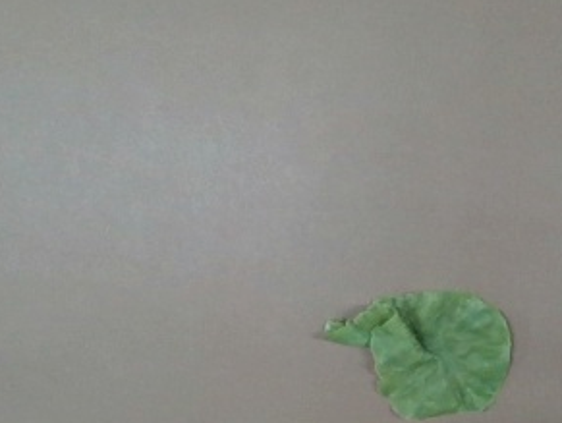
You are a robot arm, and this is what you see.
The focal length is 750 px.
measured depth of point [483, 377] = 58.6 cm
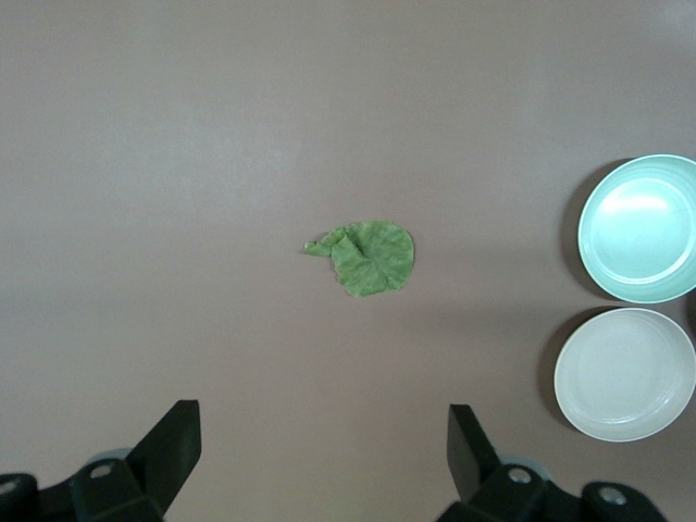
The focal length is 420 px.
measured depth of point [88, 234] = 59.7 cm
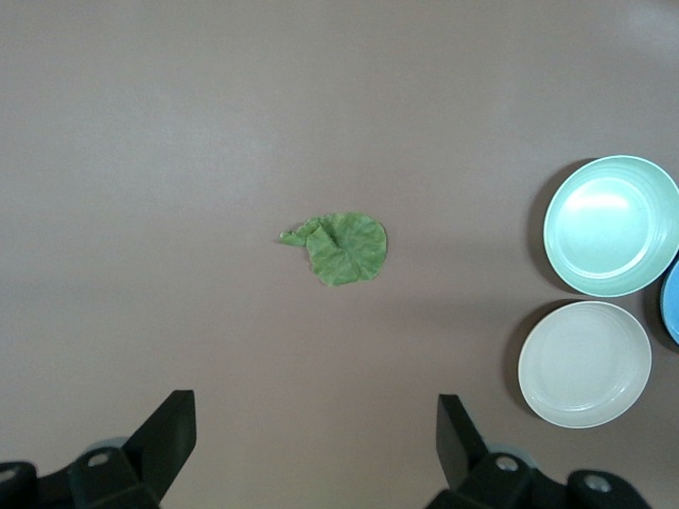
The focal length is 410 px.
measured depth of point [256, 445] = 64.2 cm
